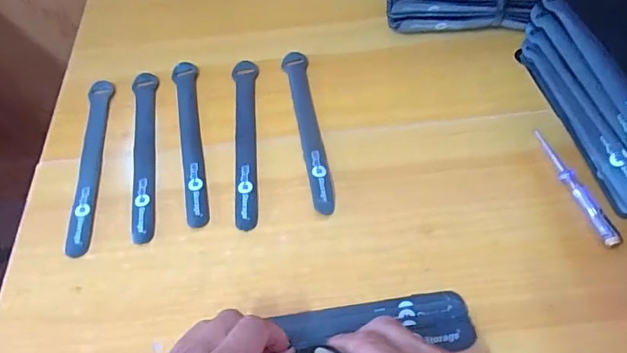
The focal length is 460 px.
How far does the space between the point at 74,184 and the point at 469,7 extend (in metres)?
0.426

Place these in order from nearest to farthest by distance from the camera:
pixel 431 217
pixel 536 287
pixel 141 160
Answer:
pixel 536 287
pixel 431 217
pixel 141 160

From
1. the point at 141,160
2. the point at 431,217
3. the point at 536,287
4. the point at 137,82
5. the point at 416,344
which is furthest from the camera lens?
the point at 137,82

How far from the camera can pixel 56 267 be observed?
1.243ft

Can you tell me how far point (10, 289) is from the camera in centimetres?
37.0

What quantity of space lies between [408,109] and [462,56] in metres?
0.090

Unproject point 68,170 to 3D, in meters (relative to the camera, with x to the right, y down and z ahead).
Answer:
(-0.232, -0.006, 0.431)

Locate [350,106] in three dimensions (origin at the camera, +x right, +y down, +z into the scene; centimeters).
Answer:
(3.7, -7.1, 46.3)

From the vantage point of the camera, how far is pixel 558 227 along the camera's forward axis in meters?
0.377

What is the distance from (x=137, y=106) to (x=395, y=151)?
269 millimetres

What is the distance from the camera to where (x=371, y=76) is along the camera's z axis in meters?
0.482

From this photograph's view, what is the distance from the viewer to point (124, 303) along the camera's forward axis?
1.197 ft

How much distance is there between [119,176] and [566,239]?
39.6 cm

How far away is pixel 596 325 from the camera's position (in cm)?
33.5

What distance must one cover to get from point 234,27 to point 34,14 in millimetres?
328

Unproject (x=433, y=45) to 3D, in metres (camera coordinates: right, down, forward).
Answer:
(0.130, -0.142, 0.494)

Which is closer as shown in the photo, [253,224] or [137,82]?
[253,224]

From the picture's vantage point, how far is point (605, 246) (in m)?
0.359

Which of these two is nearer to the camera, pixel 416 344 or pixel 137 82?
pixel 416 344

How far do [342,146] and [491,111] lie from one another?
155mm

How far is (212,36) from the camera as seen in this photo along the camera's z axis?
1.725 feet

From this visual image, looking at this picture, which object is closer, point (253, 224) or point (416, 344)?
point (416, 344)

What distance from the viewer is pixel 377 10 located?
0.524 meters
